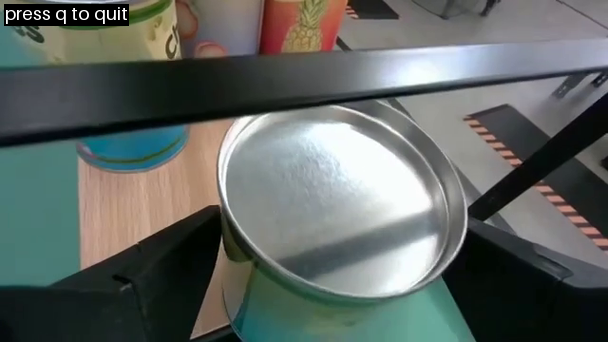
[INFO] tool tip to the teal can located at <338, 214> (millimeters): 23
